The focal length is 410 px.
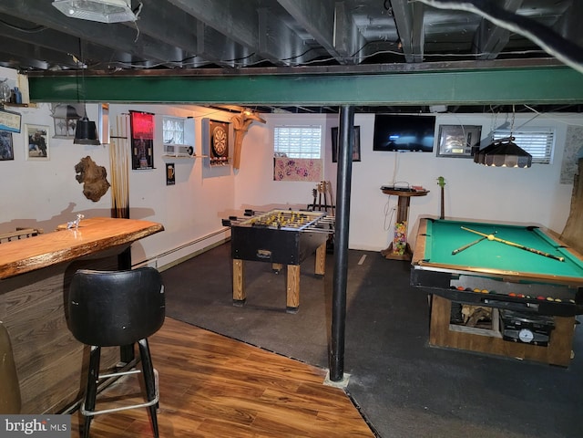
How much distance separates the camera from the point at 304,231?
4.25 metres

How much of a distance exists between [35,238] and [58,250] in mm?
349

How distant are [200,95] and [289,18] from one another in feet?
2.74

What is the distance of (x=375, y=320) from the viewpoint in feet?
13.7

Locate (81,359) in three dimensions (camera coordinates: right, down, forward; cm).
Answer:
(-137, 92, 268)

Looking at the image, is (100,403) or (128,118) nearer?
(100,403)

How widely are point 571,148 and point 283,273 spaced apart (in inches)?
178

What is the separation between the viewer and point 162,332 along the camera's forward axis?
12.3 feet

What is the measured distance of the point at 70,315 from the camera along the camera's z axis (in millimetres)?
2104

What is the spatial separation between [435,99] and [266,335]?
2.47 meters

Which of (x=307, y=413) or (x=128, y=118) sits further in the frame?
(x=128, y=118)

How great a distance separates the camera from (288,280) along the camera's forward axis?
427 cm

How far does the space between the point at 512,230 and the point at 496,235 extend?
494 millimetres

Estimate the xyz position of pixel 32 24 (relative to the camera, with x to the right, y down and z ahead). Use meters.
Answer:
(-1.44, -1.08, 2.29)

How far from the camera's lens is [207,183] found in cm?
660

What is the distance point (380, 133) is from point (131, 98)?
4.49m

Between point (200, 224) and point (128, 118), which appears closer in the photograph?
point (128, 118)

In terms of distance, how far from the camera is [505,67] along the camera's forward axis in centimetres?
223

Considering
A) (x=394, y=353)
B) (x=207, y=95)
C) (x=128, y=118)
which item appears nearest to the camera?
(x=207, y=95)

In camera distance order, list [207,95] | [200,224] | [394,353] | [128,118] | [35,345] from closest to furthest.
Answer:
[35,345] → [207,95] → [394,353] → [128,118] → [200,224]

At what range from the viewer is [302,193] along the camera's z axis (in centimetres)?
734

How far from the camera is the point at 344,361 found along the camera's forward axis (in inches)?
131

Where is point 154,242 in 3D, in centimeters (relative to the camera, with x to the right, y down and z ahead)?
(-177, 30, 532)
